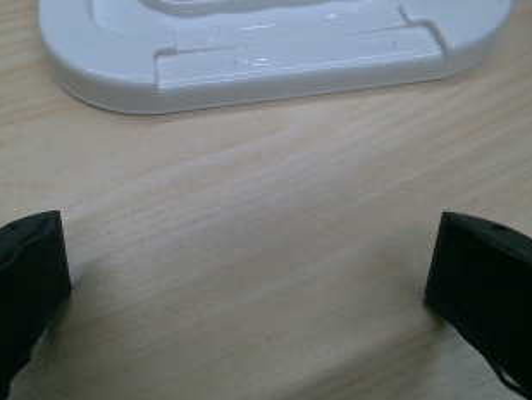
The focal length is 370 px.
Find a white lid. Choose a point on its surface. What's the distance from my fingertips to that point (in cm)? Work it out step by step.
Where the fingertips would meet: pixel (247, 228), depth ≈ 11.2 cm
White lid: pixel (150, 56), depth ≈ 11.7 cm
Forward = object depth - fingertip depth = 11.7 - 11.2 = 0.5 cm
Right of the fingertips ≈ -3.0 cm
Down from the fingertips ≈ -5.4 cm
Straight-line distance = sqrt(forward^2 + right^2 + down^2) = sqrt(0.5^2 + (-3.0)^2 + (-5.4)^2) = 6.2 cm
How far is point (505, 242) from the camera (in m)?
0.069
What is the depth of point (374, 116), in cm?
12.2
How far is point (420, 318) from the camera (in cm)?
9.4
